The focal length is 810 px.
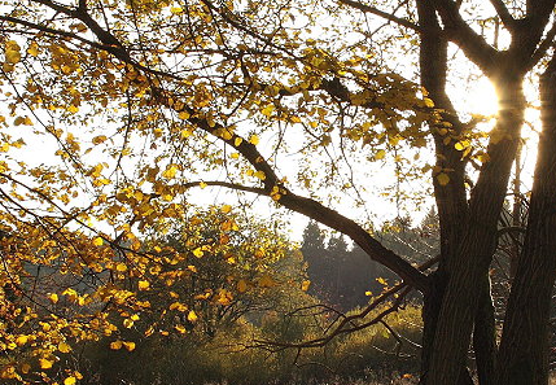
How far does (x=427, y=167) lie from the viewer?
4.78 metres

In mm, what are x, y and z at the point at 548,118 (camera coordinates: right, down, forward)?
(1953, -532, 5710)

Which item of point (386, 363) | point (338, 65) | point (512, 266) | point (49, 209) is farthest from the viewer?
point (386, 363)

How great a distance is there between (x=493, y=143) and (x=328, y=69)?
2127 millimetres

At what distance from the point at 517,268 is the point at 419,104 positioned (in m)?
2.19

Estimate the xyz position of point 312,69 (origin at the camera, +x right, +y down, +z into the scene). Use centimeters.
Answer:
(17, -58, 387)

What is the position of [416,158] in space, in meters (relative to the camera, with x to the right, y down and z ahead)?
(1.09, -0.26, 6.29)

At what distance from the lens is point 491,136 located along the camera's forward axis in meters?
5.00

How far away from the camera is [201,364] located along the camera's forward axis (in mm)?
25227

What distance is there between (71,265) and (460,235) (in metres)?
2.85

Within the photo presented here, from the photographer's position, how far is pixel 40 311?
280 inches

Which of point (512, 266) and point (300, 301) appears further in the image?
point (300, 301)

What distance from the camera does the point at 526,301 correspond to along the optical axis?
5.61 metres

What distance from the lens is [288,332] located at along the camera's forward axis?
2862cm

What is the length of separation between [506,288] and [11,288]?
24.0 feet

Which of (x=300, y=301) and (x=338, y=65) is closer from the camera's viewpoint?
(x=338, y=65)

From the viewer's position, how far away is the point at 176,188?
5059mm

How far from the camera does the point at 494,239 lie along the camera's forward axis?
19.3 feet

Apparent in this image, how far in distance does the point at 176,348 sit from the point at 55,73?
69.1 ft

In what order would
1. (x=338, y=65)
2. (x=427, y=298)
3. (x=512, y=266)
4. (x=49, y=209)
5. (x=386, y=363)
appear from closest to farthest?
(x=338, y=65) < (x=49, y=209) < (x=427, y=298) < (x=512, y=266) < (x=386, y=363)

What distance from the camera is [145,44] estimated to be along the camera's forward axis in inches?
189

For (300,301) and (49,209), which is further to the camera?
(300,301)

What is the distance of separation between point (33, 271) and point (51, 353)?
1.77 meters
